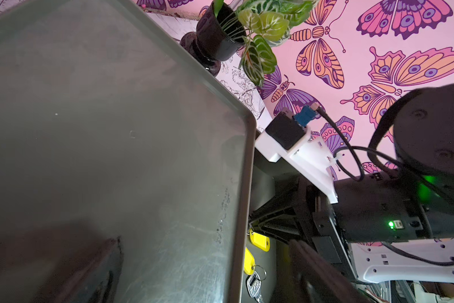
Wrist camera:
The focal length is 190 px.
To center the black pot located at x=210, y=45 on the tool axis, the gripper moves 0.8 cm to the right and 7.8 cm up.
The black pot located at x=210, y=45 lies ahead of the gripper tips, along the gripper axis, by 33.8 cm.
